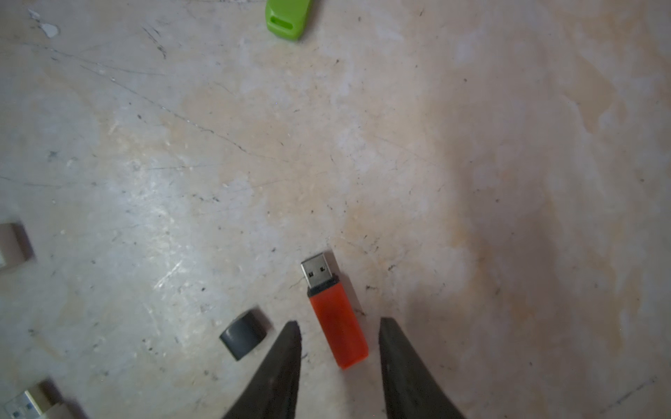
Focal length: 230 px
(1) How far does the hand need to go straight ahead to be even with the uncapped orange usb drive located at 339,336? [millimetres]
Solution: 14 mm
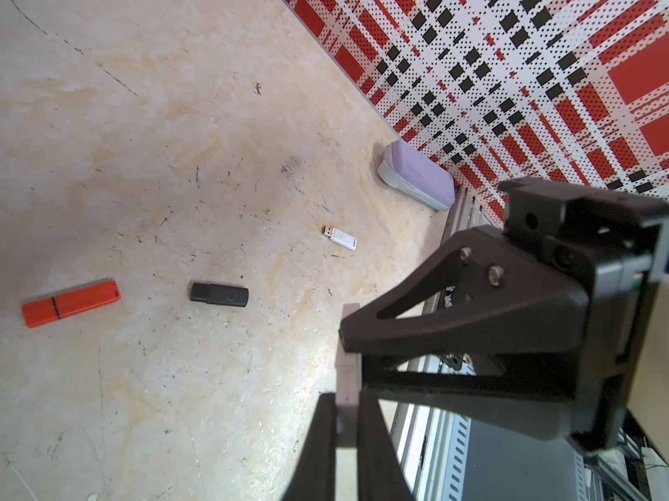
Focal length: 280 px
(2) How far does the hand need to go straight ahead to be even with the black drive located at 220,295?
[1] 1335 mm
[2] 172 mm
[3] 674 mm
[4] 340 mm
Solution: [2] 172 mm
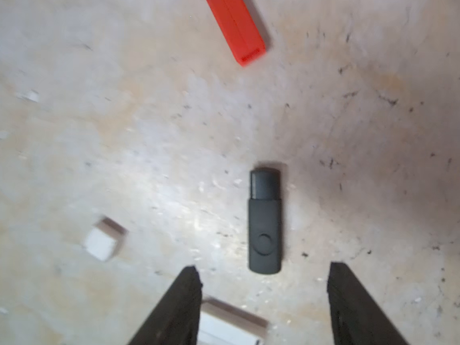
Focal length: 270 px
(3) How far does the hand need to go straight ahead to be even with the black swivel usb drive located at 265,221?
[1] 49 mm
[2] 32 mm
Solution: [1] 49 mm
